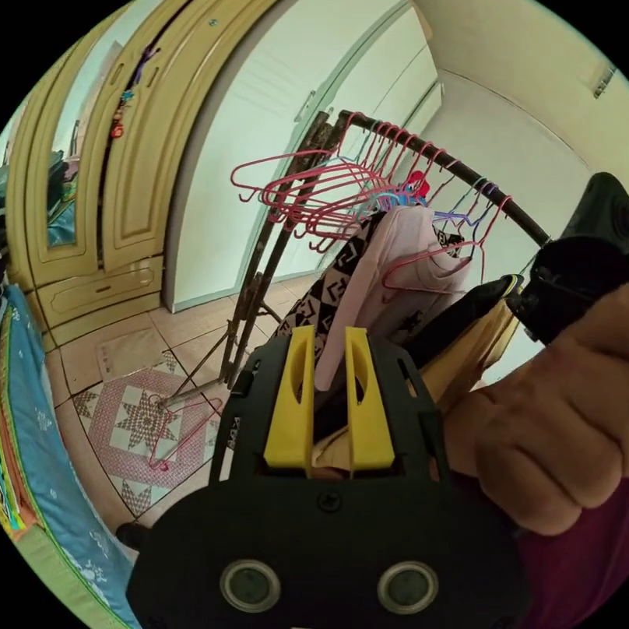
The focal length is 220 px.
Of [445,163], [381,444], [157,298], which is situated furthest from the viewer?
[157,298]

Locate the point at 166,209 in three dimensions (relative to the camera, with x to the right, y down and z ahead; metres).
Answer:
(-1.093, -0.794, 1.338)

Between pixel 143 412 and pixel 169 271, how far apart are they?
112.6 cm

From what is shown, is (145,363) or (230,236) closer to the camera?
(145,363)

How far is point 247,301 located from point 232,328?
0.758 ft

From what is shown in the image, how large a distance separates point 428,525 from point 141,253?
1.977 metres

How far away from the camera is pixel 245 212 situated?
1838mm

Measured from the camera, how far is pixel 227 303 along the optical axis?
2.297 metres

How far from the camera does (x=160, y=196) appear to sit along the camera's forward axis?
1222 millimetres

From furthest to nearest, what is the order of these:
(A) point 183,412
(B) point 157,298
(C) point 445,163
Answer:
(B) point 157,298 → (A) point 183,412 → (C) point 445,163

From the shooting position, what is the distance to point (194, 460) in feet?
3.574

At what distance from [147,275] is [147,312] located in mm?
391

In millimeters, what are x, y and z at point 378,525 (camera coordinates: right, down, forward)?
(15, 51, 36)

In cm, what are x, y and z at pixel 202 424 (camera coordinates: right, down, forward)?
(-79.6, 73.9, 129.6)

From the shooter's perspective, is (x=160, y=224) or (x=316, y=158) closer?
(x=316, y=158)

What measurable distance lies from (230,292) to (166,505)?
6.756 feet

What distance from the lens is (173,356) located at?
1.571 metres

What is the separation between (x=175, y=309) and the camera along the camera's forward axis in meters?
1.856

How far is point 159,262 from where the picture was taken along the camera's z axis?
157.8 centimetres

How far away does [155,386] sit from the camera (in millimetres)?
1315

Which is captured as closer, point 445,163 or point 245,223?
point 445,163

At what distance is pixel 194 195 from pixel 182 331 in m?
1.137

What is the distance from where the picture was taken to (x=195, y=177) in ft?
4.076
